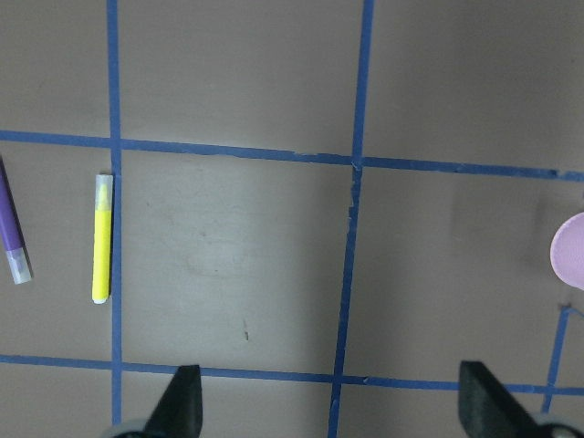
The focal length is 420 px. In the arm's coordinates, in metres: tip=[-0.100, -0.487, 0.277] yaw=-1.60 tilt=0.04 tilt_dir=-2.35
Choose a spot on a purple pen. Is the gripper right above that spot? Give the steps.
Purple pen: pixel (9, 227)
Going straight down, the gripper lands at: (301, 238)
Offset right in the image ≈ -0.292 m
Offset up in the image ≈ 0.021 m
Image right, in the arm's axes = (cos(yaw), sin(yaw)) = (cos(-1.60), sin(-1.60)) = (-0.029, -1.000)
Image up, in the arm's axes = (-sin(yaw), cos(yaw)) = (1.000, -0.029)
Move = offset right · image right + offset up · image up = -0.292 · (-0.029, -1.000) + 0.021 · (1.000, -0.029) = (0.029, 0.291) m
Goal = tip + move = (-0.100, -0.487) + (0.029, 0.291) = (-0.071, -0.196) m
Length of the move = √(0.029² + 0.291²) = 0.292 m
Lined up (within 0.02 m)? 0.292 ≥ 0.02, so no
